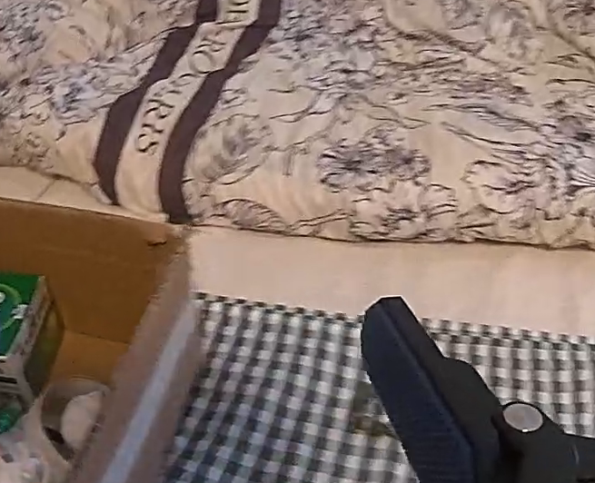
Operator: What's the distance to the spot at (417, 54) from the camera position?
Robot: 725 mm
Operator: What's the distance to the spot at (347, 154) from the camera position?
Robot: 588 mm
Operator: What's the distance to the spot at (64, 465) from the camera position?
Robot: 312 mm
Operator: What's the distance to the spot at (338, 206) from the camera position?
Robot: 563 mm
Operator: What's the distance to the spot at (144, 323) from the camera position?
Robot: 318 mm
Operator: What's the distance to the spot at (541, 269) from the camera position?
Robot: 538 mm
